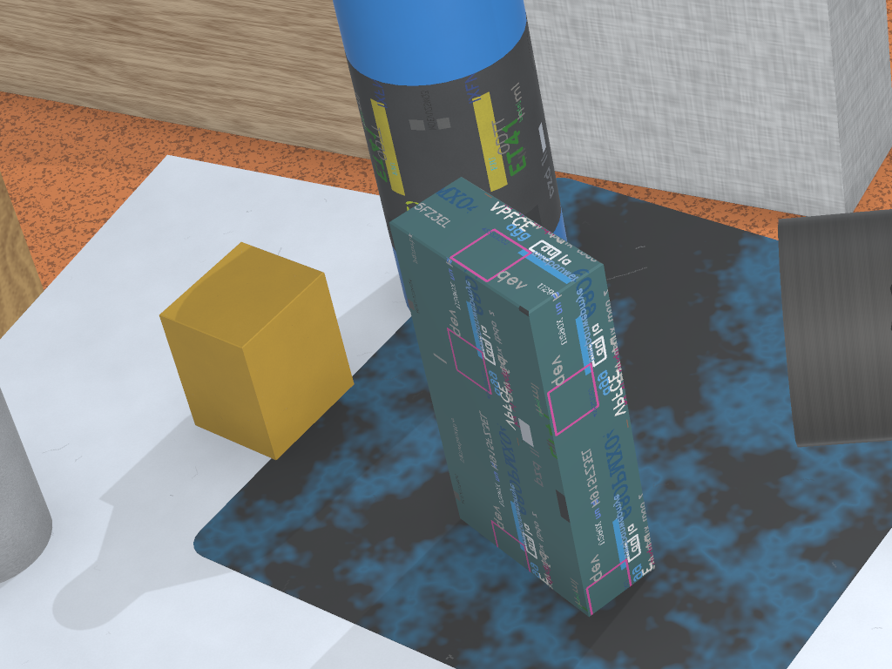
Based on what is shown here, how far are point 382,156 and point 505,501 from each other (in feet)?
0.641

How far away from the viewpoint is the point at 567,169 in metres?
2.788

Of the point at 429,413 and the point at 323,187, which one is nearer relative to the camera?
the point at 429,413

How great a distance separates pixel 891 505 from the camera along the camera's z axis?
1.083m

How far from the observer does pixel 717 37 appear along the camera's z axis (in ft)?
8.371

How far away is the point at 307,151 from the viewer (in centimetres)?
292.2

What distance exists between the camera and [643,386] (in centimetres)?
117.1

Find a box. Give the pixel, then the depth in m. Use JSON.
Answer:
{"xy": [527, 391], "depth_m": 0.989}

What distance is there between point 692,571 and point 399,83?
0.262 m

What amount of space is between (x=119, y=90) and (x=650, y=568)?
6.710 ft

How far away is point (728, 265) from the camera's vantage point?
122.8 centimetres

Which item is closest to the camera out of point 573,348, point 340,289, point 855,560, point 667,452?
point 573,348

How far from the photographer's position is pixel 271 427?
116.5 centimetres

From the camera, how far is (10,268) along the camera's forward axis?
152.5 centimetres

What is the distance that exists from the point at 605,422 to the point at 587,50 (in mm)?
1680

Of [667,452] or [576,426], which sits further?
[667,452]

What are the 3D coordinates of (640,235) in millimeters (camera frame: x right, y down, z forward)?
(101, -51, 1259)

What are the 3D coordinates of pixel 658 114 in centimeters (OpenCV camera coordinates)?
(23.3, -24.2, 266.4)
